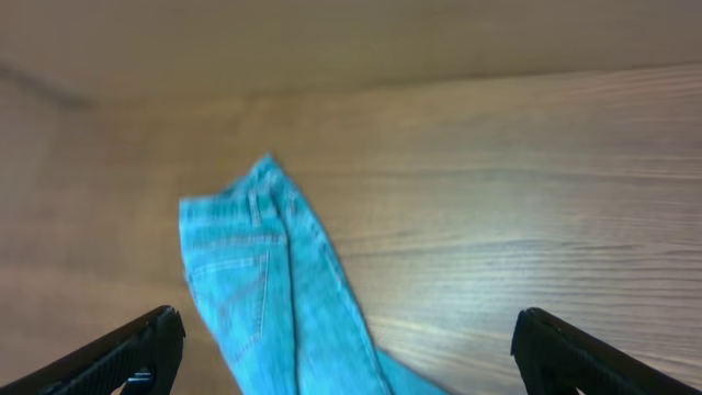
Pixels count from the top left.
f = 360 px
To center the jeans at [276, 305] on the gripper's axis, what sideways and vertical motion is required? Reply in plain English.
Move 9.8 centimetres left and 26.2 centimetres down.

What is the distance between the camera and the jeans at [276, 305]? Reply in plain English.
Depth: 47.9 centimetres.

